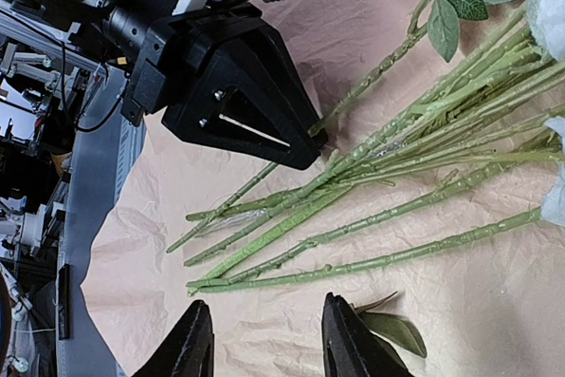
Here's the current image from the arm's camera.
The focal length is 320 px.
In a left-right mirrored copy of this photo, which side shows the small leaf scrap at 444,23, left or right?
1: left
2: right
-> 1
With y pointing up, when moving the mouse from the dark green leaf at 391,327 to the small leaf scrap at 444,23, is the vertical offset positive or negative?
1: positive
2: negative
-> 1
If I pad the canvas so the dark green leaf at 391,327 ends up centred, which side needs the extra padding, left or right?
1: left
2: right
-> 2
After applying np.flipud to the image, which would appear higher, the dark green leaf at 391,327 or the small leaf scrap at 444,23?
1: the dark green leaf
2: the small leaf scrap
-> 1
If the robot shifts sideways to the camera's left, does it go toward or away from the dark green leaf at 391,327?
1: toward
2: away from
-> 2
